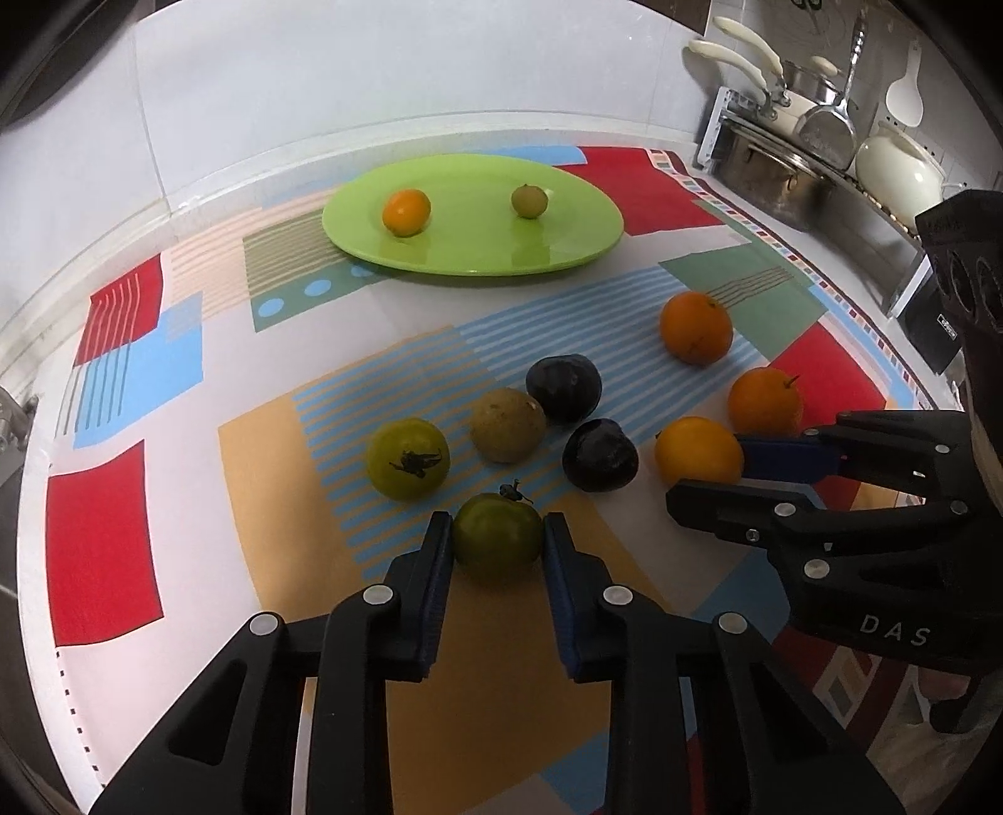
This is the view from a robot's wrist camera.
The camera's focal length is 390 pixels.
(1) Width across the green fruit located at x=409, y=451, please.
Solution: 28 millimetres
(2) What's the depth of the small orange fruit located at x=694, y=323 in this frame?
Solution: 168 millimetres
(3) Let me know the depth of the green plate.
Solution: 237 millimetres
